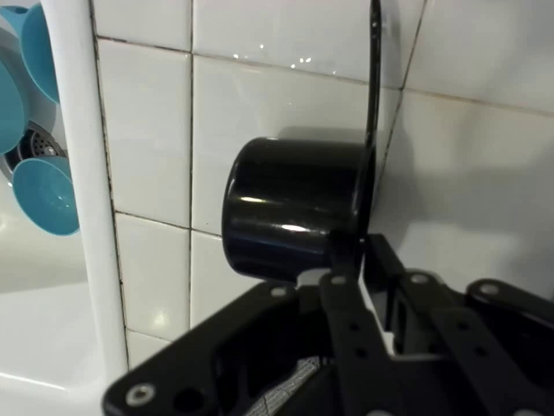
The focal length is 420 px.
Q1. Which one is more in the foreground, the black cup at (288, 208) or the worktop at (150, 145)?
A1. the black cup

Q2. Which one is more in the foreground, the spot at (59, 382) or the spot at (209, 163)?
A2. the spot at (209, 163)

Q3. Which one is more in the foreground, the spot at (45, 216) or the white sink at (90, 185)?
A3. the white sink at (90, 185)

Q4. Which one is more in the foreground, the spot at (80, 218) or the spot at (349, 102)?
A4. the spot at (349, 102)

